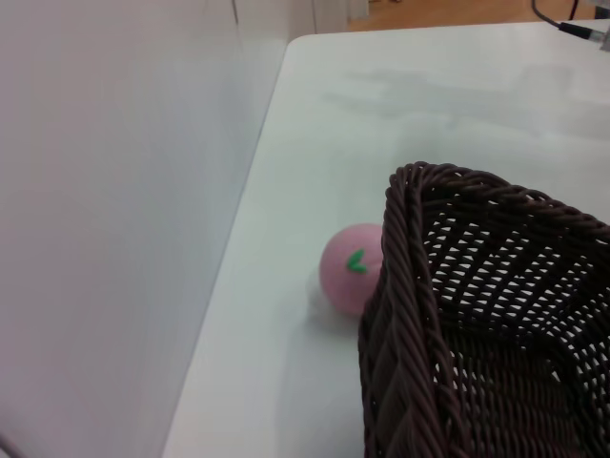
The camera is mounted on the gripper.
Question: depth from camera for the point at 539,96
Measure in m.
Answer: 0.583 m

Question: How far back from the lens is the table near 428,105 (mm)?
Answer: 596 mm

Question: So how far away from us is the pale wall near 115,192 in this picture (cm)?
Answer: 30.4 cm

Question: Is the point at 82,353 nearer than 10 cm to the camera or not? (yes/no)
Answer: No

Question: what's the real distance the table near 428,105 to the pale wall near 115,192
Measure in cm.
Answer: 38.6 cm

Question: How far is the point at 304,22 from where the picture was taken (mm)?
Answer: 835 mm

